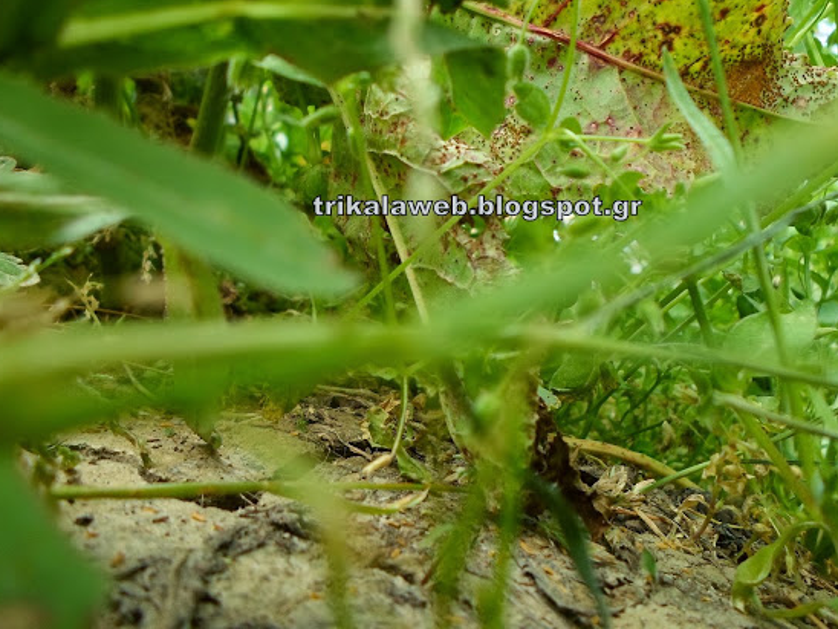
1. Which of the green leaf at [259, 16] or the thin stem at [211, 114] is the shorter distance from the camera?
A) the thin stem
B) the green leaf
B
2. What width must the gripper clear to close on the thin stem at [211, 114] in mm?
4 mm
